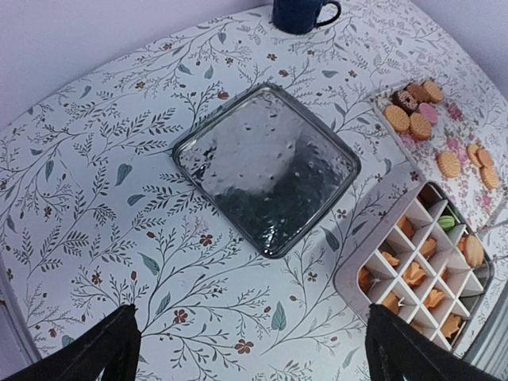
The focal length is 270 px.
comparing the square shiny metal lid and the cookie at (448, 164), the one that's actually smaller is the cookie.
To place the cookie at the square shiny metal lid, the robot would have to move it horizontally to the left in the image.
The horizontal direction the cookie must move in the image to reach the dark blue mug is left.
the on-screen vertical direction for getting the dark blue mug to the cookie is down
